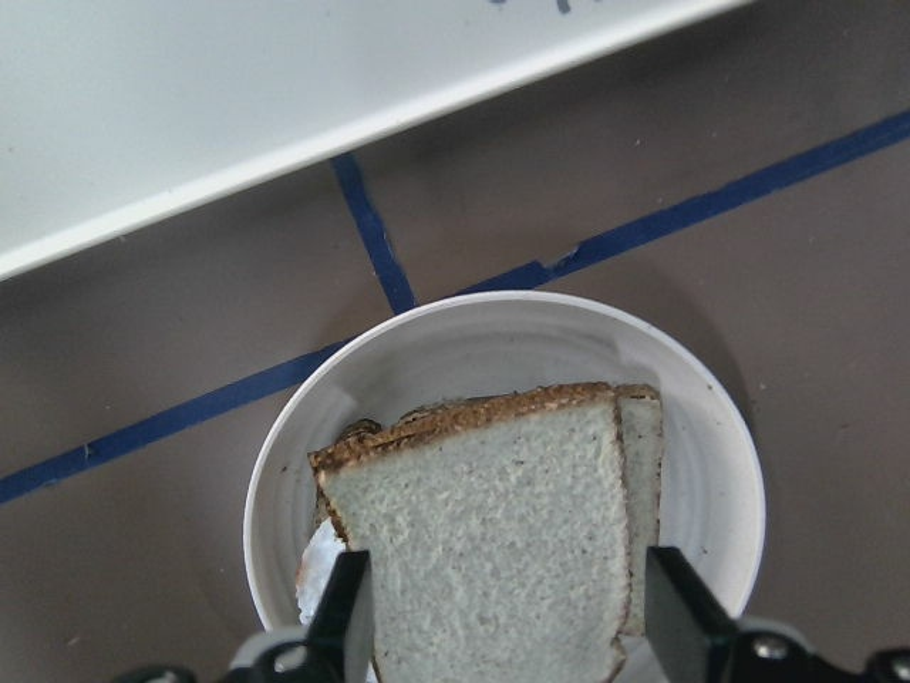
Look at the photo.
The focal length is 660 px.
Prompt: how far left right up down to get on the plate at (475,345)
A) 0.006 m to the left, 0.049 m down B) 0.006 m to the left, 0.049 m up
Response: B

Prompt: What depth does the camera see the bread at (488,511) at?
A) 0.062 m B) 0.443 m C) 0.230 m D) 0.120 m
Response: C

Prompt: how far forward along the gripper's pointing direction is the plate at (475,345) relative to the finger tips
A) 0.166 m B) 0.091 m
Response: B

